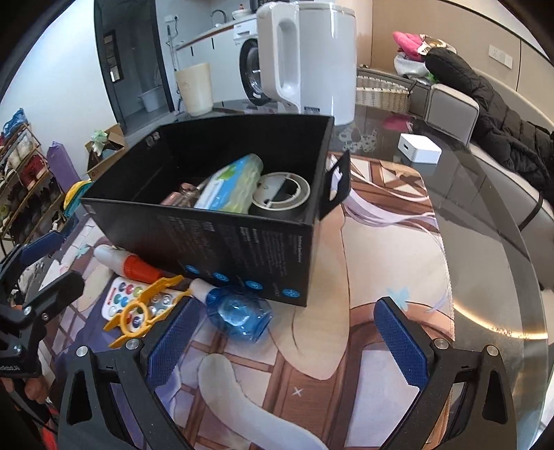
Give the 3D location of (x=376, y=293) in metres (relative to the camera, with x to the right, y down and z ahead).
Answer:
(0.059, 0.035, 0.129)

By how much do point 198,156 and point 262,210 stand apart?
104mm

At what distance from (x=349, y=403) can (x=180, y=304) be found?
0.105 meters

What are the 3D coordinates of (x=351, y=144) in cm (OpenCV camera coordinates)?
(8.9, -13.2, 26.3)

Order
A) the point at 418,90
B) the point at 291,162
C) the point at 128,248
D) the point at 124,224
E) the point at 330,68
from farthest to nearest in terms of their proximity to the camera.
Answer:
the point at 418,90, the point at 330,68, the point at 291,162, the point at 128,248, the point at 124,224

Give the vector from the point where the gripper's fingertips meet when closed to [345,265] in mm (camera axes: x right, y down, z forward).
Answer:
(40, -19, 15)

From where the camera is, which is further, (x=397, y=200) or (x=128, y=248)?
(x=397, y=200)

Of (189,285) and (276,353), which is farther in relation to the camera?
(189,285)

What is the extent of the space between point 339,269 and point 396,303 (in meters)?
0.047

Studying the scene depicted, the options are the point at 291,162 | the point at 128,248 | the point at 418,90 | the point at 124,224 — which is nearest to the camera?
the point at 124,224

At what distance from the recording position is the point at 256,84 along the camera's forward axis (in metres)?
1.102

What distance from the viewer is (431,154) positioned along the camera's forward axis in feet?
0.748

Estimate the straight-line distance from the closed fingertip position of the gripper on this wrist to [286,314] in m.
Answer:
0.010

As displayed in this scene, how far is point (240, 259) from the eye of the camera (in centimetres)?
9.8

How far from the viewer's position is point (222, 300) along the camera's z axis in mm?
116

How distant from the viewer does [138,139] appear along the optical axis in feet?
5.228

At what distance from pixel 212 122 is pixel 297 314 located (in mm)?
170

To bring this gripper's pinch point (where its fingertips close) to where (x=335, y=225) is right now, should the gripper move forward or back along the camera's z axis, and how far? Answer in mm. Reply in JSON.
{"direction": "forward", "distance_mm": 38}

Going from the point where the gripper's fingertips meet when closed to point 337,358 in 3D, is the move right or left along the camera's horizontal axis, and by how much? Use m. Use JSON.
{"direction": "right", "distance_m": 0.027}

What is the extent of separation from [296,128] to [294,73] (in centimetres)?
18.5

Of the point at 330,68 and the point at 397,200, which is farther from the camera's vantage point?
the point at 330,68

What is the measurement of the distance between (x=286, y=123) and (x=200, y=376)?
7.36 inches

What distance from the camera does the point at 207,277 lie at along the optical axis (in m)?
0.128

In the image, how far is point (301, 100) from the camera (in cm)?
28.2

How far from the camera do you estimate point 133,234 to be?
0.364ft

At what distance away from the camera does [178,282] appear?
137mm

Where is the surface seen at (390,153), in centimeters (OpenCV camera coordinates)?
(14.1, -11.8, 24.9)
